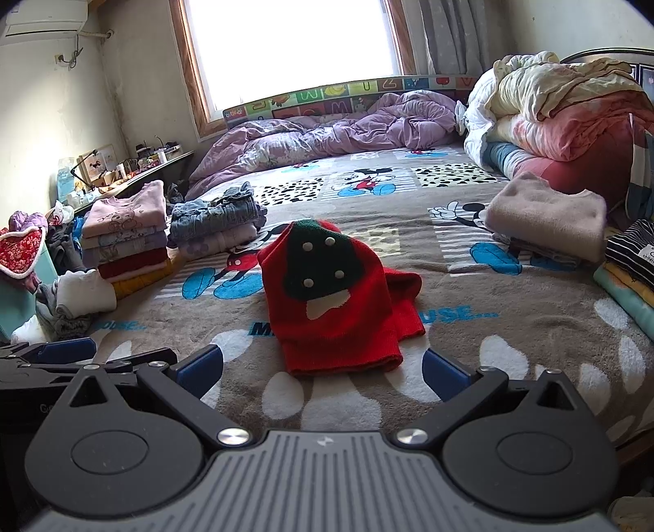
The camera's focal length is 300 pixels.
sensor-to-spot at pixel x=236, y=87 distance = 1.8m
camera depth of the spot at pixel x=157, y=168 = 1.6m
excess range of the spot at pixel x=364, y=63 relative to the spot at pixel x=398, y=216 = 0.9m
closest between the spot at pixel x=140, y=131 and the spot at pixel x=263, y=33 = the spot at pixel x=263, y=33
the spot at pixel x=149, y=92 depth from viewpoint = 1.7m
